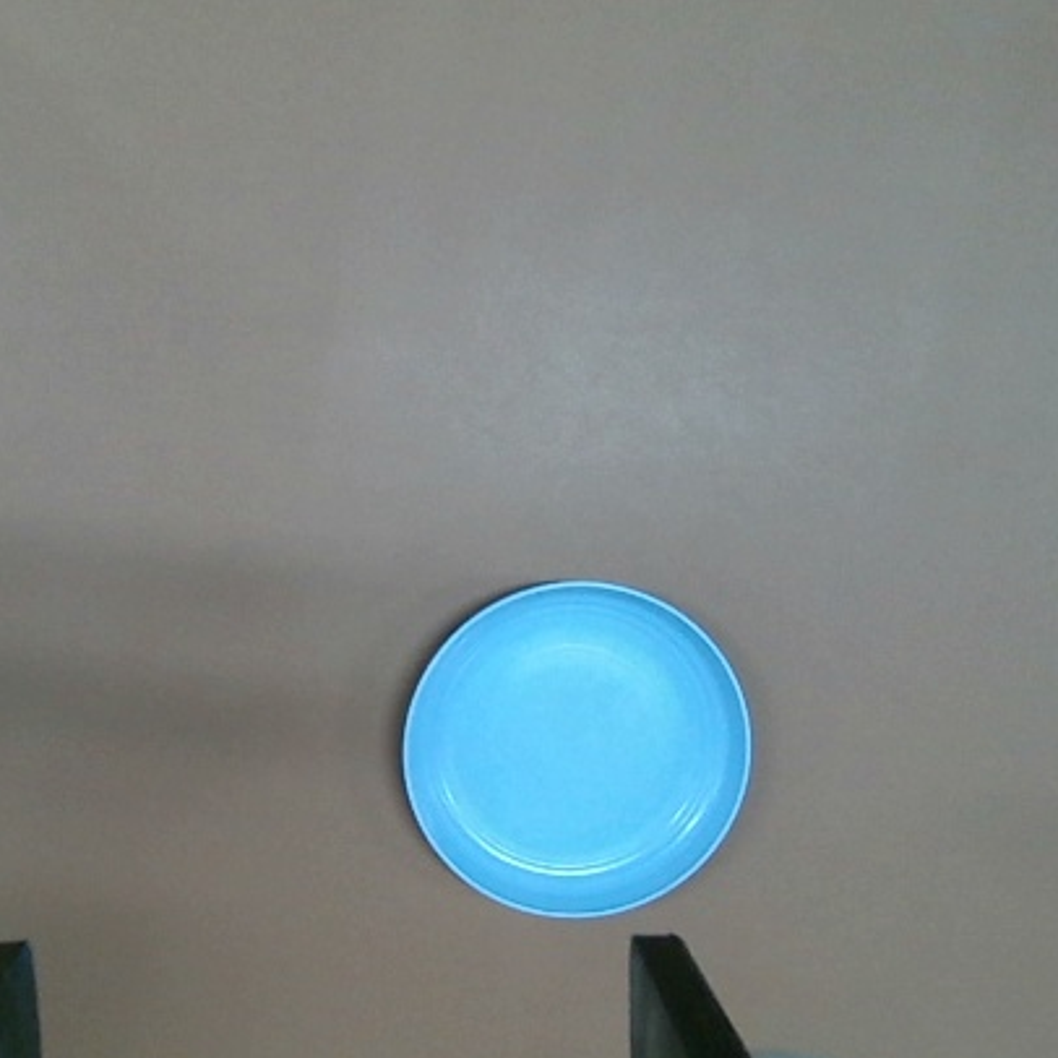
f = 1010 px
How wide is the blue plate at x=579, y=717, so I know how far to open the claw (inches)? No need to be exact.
8 in.
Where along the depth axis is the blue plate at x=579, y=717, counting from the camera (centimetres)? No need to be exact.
59 cm.
